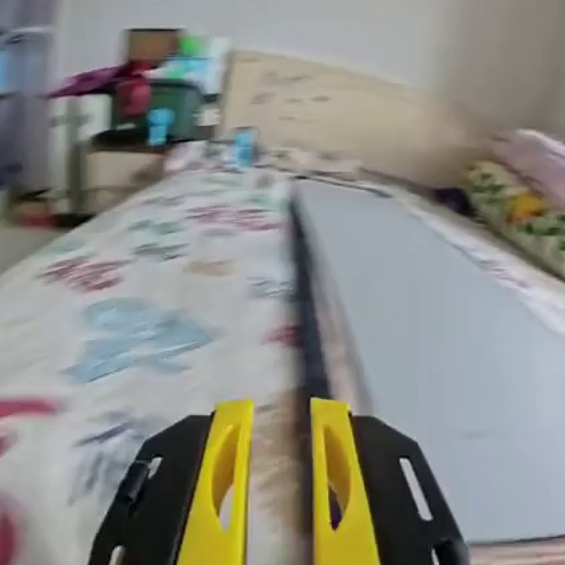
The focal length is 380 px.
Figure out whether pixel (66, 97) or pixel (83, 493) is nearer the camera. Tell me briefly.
Comparing pixel (83, 493) and pixel (66, 97), the smaller distance from the camera belongs to pixel (83, 493).
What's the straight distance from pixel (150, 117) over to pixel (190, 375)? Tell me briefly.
Pixel (190, 375) lies at a distance from pixel (150, 117) of about 217 centimeters.
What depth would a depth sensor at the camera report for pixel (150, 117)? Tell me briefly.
The depth of pixel (150, 117) is 212 centimeters.
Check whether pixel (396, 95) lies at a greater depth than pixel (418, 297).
yes
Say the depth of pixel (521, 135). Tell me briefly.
Looking through the camera, pixel (521, 135) is about 188 centimeters away.
